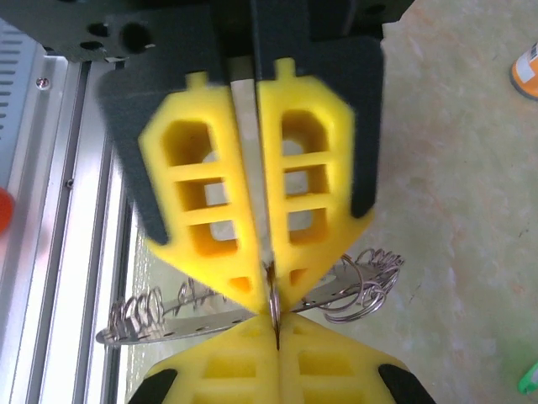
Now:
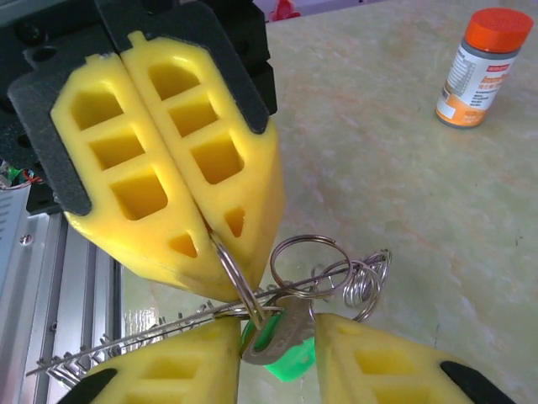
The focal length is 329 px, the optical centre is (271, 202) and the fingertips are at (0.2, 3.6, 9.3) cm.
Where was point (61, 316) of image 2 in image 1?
[77, 177]
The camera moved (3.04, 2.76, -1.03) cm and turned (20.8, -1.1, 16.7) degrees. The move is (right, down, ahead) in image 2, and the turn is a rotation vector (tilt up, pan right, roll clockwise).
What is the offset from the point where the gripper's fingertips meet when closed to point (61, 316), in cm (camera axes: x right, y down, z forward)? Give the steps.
Match in image 1: (77, 177)
Lens distortion: small
Corrected for the turn = (77, 177) rotated by (-20.8, 1.1, -16.7) degrees = (91, 358)
Parallax in y = 358 - 316 = 42 px
Pixels from centre = 358 - 202 = 156 px
Depth = (focal length × move down - pixels from centre × move ahead) / parallax = (329 × 2.76 - 156 × (-1.03)) / 42 = (908.04 - (-160.68)) / 42 = 1068.72 / 42 = 25.4 cm
Right of the camera ≈ -16.4 cm
Down from the camera ≈ 9.0 cm
Offset = (right, down, depth) - fingertips = (-16.4, 9.0, 25.4) - (0.2, 3.6, 9.3) = (-16.6, 5.4, 16.1) cm
Between the fingers? no
